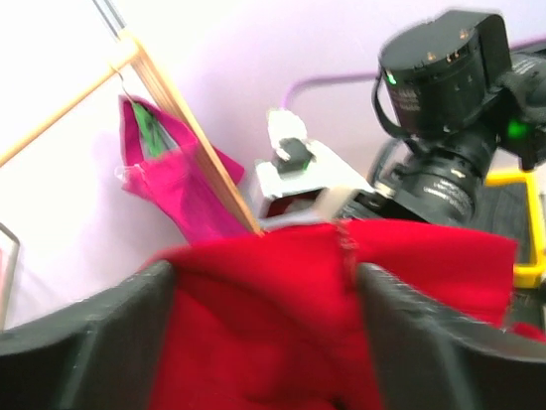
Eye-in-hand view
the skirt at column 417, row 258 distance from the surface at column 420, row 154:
0.128 m
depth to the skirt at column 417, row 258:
0.163 m
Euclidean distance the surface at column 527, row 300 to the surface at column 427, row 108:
0.561 m
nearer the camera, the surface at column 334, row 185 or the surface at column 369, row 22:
The surface at column 334, row 185
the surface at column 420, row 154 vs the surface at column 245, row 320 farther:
The surface at column 420, row 154
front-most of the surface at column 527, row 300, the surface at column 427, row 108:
The surface at column 427, row 108
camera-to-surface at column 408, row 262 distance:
0.162 m
